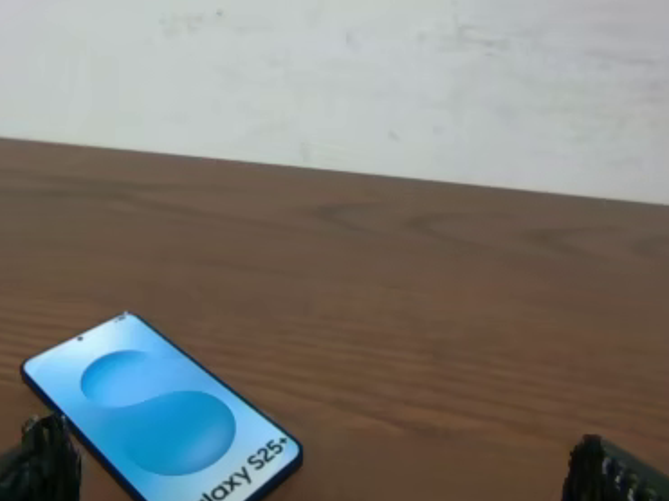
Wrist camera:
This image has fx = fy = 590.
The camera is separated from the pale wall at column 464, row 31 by 543 mm.
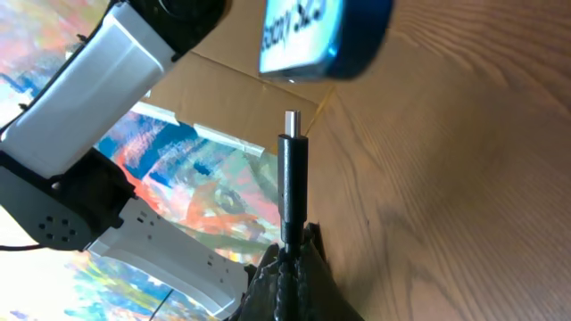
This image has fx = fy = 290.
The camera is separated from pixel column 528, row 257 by 233 mm.
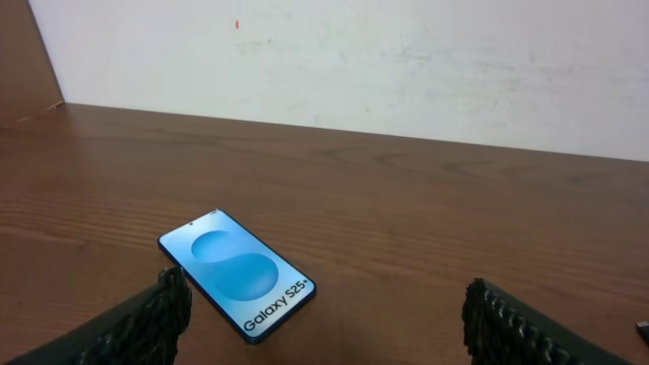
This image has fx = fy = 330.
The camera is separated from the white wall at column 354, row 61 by 549 mm.
